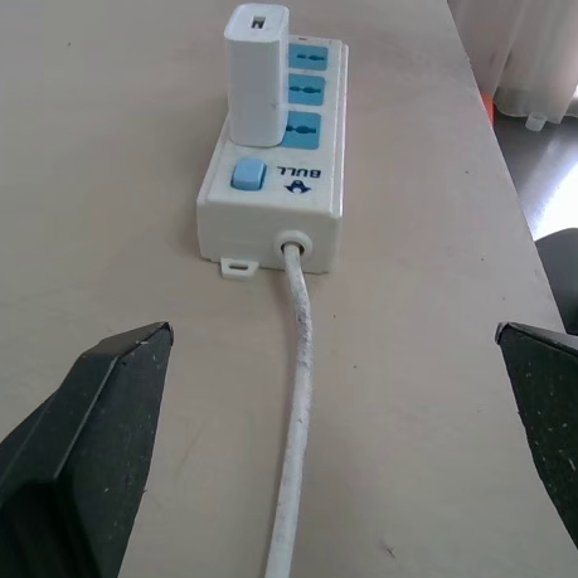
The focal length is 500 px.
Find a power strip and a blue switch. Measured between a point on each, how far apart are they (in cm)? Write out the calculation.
Power strip: at (267, 198), depth ~ 19.0 cm
Blue switch: at (251, 169), depth ~ 19.6 cm
Difference across the image ~ 1.4 cm
Depth difference = 19.6 - 19.0 = 0.6 cm
Straight-line distance = sqrt(difference across the image**2 + depth difference**2) = sqrt(1.4**2 + 0.6**2) = 1.5 cm
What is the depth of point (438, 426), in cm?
16.5
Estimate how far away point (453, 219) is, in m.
0.24
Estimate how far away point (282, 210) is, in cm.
18.9
